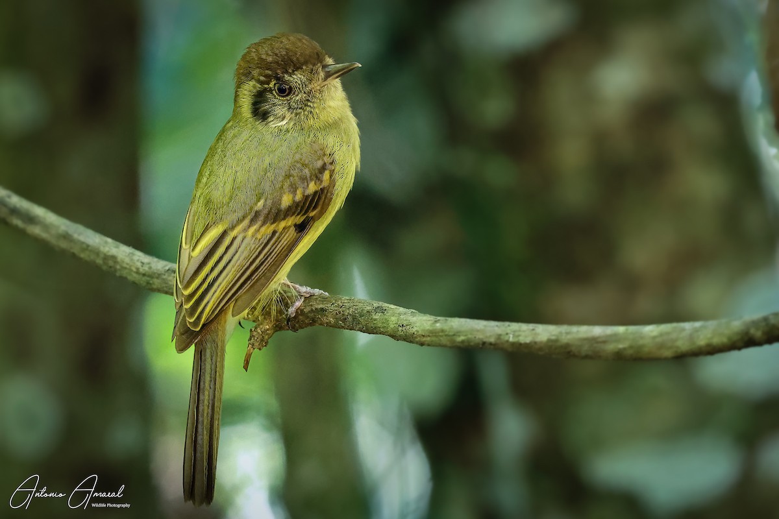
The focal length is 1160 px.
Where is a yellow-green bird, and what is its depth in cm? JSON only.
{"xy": [254, 217], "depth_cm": 29.5}
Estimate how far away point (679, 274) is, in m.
0.316
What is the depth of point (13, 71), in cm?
34.9
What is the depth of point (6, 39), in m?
0.352
